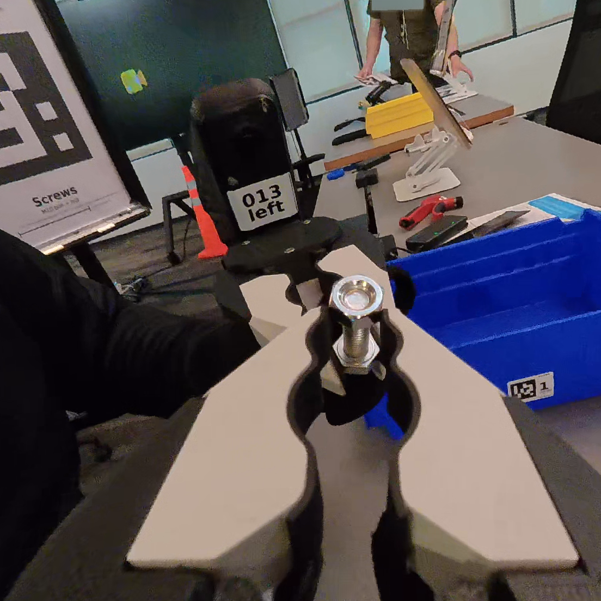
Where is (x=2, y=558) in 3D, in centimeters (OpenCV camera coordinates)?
(-17.3, 15.7, 27.1)

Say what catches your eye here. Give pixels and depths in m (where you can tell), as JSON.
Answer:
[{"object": "nut", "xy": [356, 359], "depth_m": 0.161}, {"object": "blue bin", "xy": [568, 311]}]

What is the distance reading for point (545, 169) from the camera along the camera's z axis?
1011mm

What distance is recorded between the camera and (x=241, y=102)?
24.4 centimetres

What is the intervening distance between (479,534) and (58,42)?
0.788 metres

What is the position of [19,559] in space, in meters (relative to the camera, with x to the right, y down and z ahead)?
(-0.170, 0.163, 0.279)

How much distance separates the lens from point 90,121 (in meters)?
0.705

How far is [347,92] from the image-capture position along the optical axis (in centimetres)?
479.5

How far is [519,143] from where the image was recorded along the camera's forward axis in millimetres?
1297

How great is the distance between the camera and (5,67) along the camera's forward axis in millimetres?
632

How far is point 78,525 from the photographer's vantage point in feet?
0.225

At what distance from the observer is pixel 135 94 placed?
3720mm
